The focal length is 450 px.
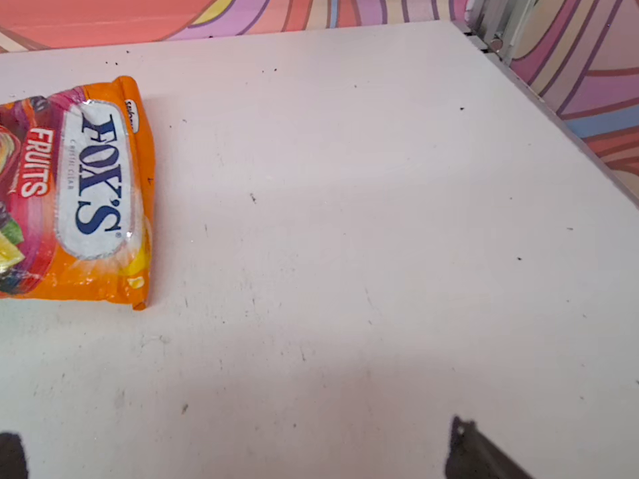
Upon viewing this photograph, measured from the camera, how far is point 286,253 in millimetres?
228

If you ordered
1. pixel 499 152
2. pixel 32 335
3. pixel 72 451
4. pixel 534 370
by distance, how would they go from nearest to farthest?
pixel 72 451 < pixel 32 335 < pixel 534 370 < pixel 499 152

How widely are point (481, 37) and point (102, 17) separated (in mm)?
346

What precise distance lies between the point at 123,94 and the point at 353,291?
16.2cm

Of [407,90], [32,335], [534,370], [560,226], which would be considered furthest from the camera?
[407,90]

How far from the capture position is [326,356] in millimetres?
197

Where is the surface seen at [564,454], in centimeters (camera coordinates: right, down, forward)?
(8.5, 7.1, 19.0)

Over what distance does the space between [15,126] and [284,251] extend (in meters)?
0.15

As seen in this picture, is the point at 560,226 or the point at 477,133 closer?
the point at 560,226

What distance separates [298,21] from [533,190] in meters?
0.25

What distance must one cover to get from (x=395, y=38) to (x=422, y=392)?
282 millimetres

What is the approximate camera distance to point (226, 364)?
0.615 feet

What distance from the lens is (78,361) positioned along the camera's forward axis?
177 millimetres

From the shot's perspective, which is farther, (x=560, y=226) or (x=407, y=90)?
(x=407, y=90)

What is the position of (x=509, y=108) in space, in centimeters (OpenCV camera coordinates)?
(12.4, -8.4, 33.0)

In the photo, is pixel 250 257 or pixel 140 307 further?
pixel 250 257

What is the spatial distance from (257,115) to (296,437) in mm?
194

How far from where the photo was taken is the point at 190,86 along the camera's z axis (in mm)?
309

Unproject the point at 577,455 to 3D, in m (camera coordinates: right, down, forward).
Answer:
(0.089, 0.072, 0.191)

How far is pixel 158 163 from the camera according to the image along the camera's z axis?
25.6 cm

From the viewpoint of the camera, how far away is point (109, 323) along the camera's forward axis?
0.19 meters

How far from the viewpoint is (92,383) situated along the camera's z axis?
17.3 centimetres

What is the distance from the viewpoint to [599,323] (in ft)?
0.75
